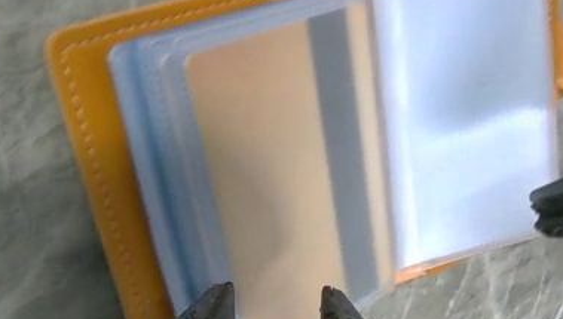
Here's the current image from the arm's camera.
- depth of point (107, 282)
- Looks like 0.159 metres.
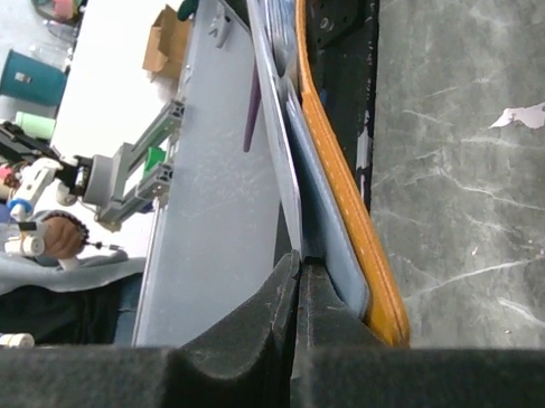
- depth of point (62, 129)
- Looks like 2.546 metres.
